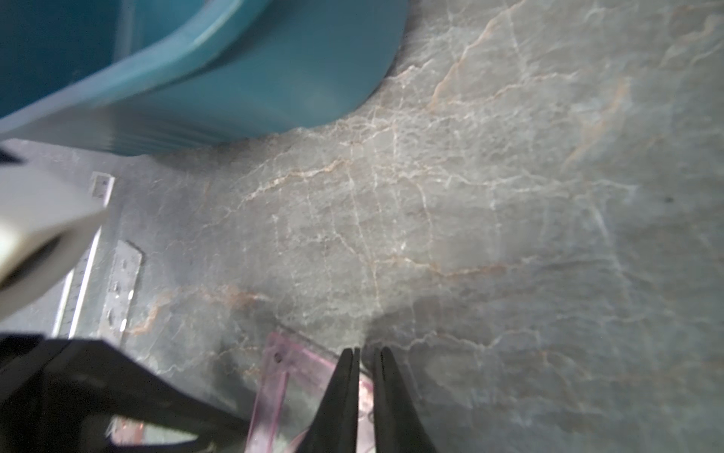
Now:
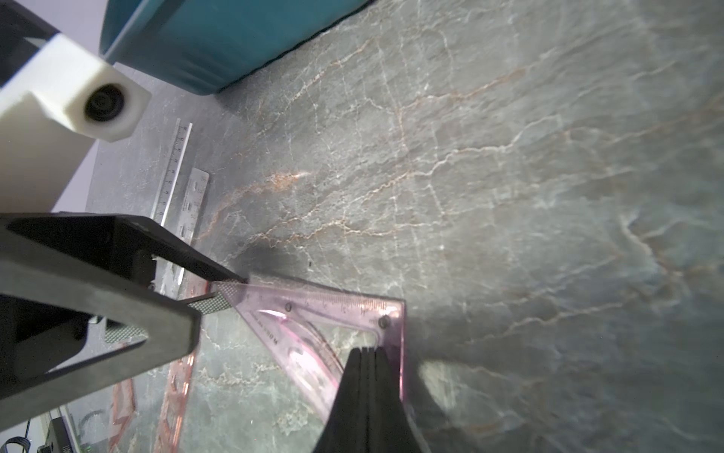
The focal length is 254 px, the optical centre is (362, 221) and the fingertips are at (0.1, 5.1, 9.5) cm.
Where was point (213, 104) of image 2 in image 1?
[142, 162]
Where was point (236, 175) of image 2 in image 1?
[178, 268]
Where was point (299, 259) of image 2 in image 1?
[261, 399]
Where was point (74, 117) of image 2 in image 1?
out of view
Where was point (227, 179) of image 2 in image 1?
[166, 269]
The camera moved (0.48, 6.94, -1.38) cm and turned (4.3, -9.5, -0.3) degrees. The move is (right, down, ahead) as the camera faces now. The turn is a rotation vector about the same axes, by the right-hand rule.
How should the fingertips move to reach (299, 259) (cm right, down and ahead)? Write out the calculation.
In image 1: (261, 399)
Lens distortion: small
With the camera's turn undone = (261, 399) rotated by (-4.3, 9.5, 0.3) degrees = (302, 418)
Disparity in y = 418 − 259 = 159 px
Pixels from centre = 418 − 221 = 197 px
Depth = (focal length × move down − pixels from centre × move ahead) ÷ disparity = (254 × 6.94 − 197 × (-1.38)) ÷ 159 = (1762.76 − (-271.86)) ÷ 159 = 2034.62 ÷ 159 = 12.8 cm
Right of the camera = (x − centre x) × depth ÷ focal length = (299 − 362) × 12.8 ÷ 254 = -3.2 cm
Down from the camera = (y − centre y) × depth ÷ focal length = (259 − 221) × 12.8 ÷ 254 = 1.9 cm
Offset = (right, down, depth) − fingertips = (-3.2, 1.9, 12.8) − (0.1, 5.1, 9.5) = (-3.3, -3.2, 3.3) cm
Is that point where the fingertips would close? no
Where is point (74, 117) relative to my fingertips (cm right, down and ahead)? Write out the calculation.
In image 1: out of view, so can't triangulate
Depth ≈ 9.6 cm
Right of the camera ≈ -11.0 cm
Down from the camera ≈ -3.7 cm
Offset = (right, down, depth) − fingertips = (-11.0, -3.7, 9.6) − (0.1, 5.1, 9.5) = (-11.1, -8.8, 0.1) cm
Is that point where the fingertips would close? no
